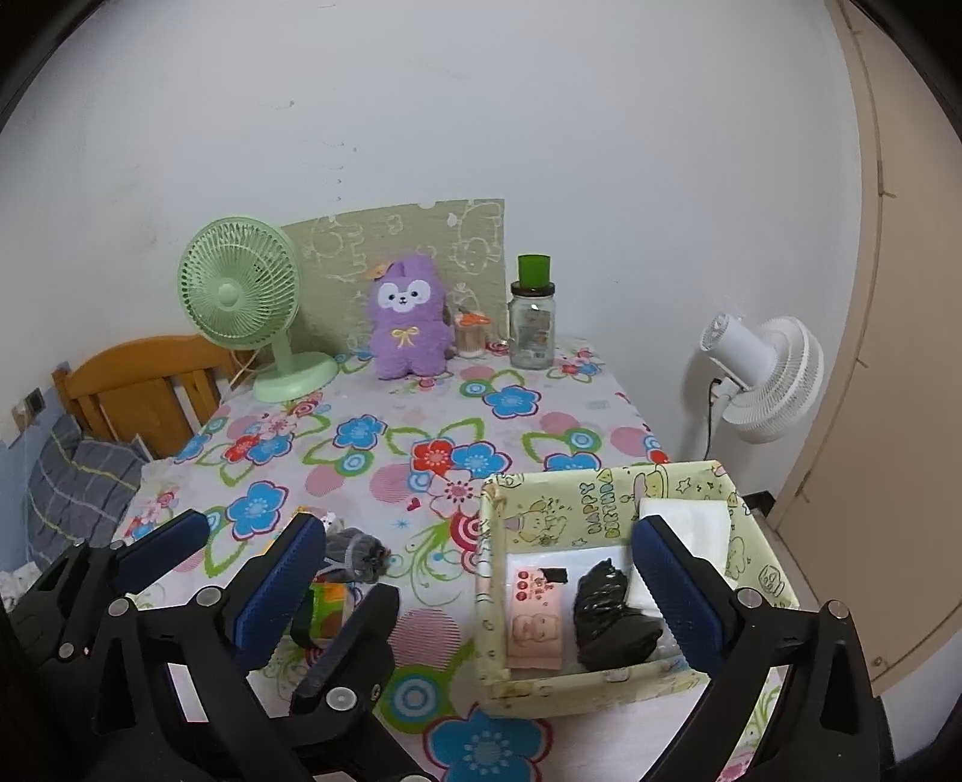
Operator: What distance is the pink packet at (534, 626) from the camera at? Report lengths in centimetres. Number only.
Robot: 23.9
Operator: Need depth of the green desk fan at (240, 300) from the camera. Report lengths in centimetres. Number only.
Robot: 44.0
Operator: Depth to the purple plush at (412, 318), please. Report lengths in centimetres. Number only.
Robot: 59.3
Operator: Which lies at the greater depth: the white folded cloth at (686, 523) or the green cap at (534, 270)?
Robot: green cap
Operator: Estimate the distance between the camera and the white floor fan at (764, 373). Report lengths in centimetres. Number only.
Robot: 57.8
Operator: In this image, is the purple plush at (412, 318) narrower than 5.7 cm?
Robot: no
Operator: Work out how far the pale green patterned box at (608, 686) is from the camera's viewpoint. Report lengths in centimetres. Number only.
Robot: 13.3
